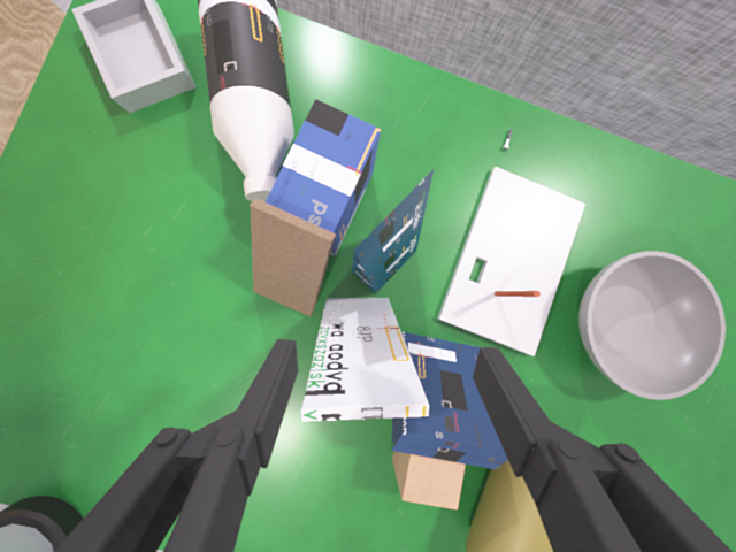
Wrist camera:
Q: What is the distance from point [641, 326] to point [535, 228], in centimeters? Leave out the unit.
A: 15
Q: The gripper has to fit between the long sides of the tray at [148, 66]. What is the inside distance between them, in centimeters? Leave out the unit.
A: 6
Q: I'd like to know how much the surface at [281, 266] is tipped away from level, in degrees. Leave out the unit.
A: 54
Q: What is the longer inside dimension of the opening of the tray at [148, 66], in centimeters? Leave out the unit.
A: 8
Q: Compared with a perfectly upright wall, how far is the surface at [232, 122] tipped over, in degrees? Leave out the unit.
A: 56
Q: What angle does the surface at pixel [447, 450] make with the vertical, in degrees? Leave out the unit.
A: 47
